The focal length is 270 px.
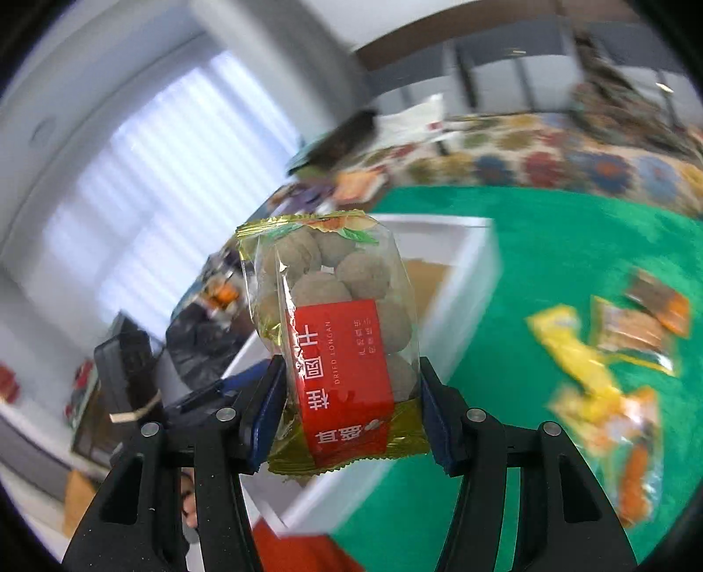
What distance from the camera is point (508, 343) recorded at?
0.990 ft

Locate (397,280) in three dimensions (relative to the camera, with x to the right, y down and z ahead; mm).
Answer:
(21, -6, 118)

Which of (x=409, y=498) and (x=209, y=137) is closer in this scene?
(x=409, y=498)

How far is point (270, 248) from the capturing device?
123mm

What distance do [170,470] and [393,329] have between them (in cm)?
9.8

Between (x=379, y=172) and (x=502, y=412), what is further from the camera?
(x=379, y=172)

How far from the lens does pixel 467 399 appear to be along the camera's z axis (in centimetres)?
29.1

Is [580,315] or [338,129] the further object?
[338,129]

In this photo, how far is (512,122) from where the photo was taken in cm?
78.0

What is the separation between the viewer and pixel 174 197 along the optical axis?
4.861ft

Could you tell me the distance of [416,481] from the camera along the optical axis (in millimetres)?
256

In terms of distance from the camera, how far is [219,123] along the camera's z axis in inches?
57.46

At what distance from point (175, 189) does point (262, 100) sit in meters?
0.89

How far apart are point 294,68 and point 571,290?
175.9 cm

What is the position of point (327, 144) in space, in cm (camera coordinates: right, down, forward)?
(-12.7, -85.7, 139.5)

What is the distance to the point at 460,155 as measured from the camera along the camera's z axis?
2.690 feet

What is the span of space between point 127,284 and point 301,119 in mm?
1619

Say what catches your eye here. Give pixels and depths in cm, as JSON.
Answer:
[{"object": "green worktop", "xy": [549, 247], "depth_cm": 34.0}, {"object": "longan bag", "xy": [338, 335], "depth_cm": 10.5}]
